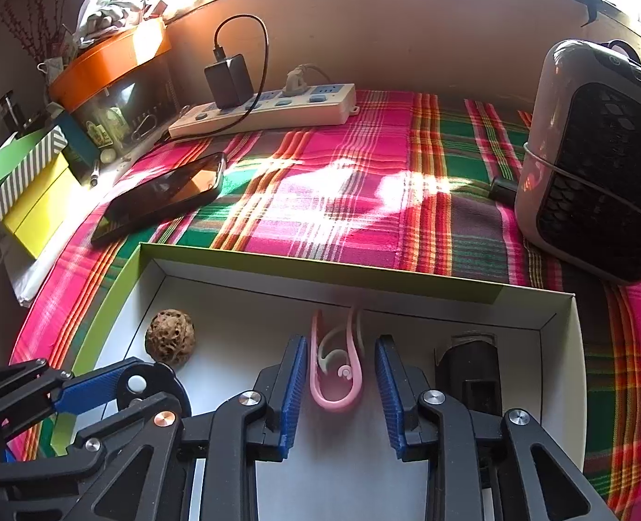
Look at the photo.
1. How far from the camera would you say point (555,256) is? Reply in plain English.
Point (555,256) lies at roughly 133 mm from the camera.
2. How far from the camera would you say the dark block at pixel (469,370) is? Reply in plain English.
The dark block at pixel (469,370) lies at roughly 93 mm from the camera.
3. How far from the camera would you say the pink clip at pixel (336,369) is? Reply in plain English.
The pink clip at pixel (336,369) lies at roughly 119 mm from the camera.
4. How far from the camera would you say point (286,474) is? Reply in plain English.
Point (286,474) lies at roughly 99 mm from the camera.
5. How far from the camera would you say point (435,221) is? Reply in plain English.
Point (435,221) lies at roughly 173 mm from the camera.
